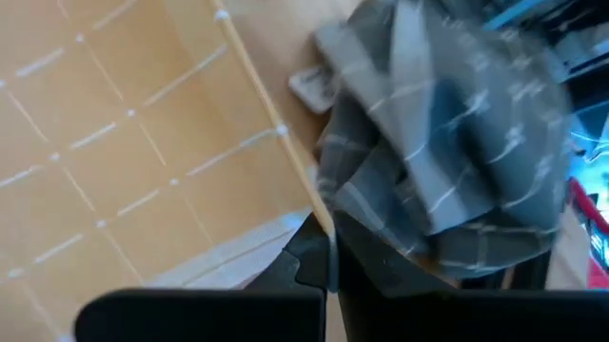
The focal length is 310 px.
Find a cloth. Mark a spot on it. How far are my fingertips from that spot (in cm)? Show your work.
Where the fingertips would meet: at (332, 224), depth ≈ 10.9 cm
Cloth: at (444, 146), depth ≈ 18.2 cm
Ahead = object depth - fingertip depth = 18.2 - 10.9 = 7.3 cm
Right of the fingertips ≈ 7.3 cm
Down from the fingertips ≈ -3.3 cm
Distance = sqrt(ahead^2 + right^2 + down^2) = sqrt(7.3^2 + 7.3^2 + (-3.3)^2) = 10.8 cm
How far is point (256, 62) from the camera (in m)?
0.218
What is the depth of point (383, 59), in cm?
19.3
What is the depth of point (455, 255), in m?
0.220
